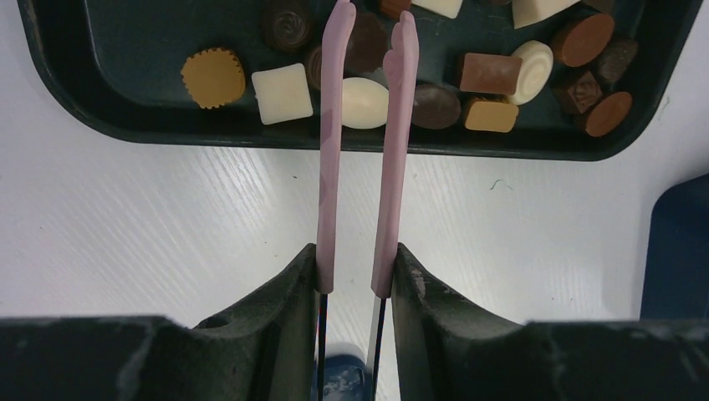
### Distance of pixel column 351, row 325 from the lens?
~28.3 cm.

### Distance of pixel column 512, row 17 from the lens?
~21.0 cm.

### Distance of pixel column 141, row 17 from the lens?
~17.5 cm.

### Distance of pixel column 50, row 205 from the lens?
~20.2 cm.

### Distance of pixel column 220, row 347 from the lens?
~4.4 cm.

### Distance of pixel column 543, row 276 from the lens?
~30.4 cm.

